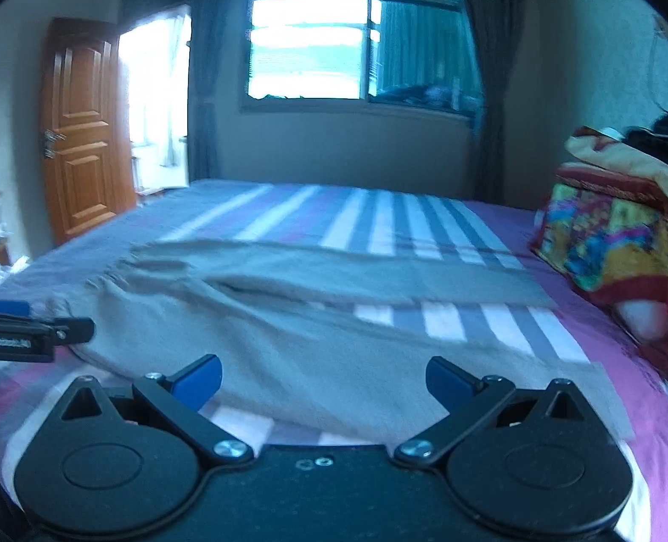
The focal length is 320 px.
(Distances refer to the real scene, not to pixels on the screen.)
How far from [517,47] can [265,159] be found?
192.5cm

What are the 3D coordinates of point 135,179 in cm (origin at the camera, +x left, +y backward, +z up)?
(173.5, -230.4, 82.9)

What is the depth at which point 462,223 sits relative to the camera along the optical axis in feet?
3.09

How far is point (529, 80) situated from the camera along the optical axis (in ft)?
4.99

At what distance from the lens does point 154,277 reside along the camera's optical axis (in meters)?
0.50

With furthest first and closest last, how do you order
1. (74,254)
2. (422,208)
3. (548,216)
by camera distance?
(422,208), (548,216), (74,254)

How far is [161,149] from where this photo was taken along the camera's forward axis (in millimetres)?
3323

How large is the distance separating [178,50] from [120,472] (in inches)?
170.82

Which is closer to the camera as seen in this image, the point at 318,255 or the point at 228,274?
the point at 228,274

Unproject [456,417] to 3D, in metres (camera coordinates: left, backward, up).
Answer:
(-0.030, -0.068, -0.036)

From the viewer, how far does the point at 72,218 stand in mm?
1695

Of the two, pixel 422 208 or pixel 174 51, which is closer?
pixel 422 208

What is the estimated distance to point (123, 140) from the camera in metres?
2.05

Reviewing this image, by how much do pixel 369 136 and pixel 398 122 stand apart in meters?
0.21

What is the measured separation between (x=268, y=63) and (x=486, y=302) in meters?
2.29

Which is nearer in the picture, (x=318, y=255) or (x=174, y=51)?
(x=318, y=255)

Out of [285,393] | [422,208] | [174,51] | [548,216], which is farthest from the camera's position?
[174,51]

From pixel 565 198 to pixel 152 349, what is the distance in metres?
1.04

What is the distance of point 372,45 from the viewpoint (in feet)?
6.23

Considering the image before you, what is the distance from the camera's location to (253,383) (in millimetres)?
327

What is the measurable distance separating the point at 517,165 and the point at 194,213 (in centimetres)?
193.0

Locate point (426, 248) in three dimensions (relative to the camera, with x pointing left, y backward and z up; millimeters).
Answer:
(-215, -715, 53)

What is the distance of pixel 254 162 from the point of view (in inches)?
78.96
